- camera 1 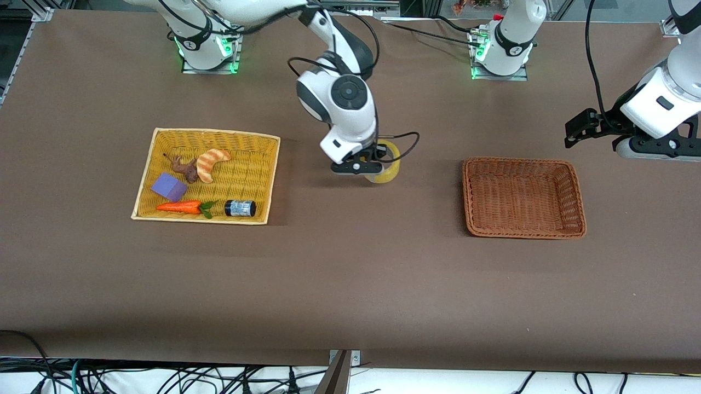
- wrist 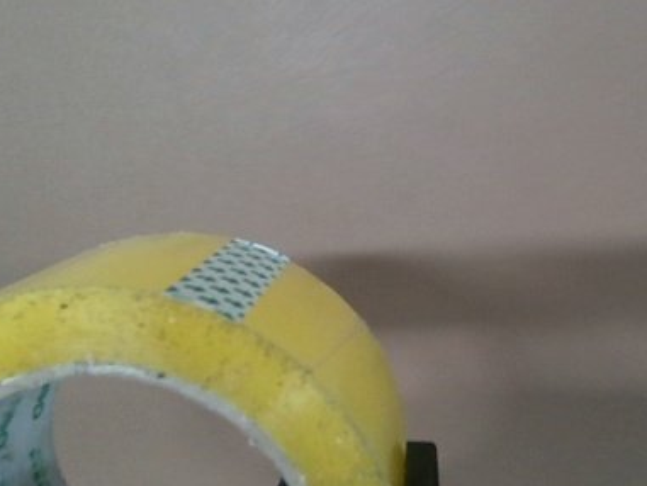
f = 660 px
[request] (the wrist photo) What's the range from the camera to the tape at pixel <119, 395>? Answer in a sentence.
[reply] From where the picture was taken, the tape at pixel <119, 395> is about 311 mm away.
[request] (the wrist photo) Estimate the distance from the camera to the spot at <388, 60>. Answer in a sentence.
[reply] From where the picture was taken, the spot at <388, 60> is about 261 mm away.
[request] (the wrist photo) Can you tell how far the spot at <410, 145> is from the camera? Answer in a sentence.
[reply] From where the picture was taken, the spot at <410, 145> is about 264 mm away.
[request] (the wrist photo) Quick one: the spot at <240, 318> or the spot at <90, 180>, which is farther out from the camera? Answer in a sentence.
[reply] Between the spot at <240, 318> and the spot at <90, 180>, the one that lies farther from the camera is the spot at <90, 180>.
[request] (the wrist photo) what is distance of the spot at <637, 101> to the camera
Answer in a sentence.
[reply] From the lens, the spot at <637, 101> is about 240 mm away.
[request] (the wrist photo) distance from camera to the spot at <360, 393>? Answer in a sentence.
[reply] The photo places the spot at <360, 393> at a depth of 130 mm.
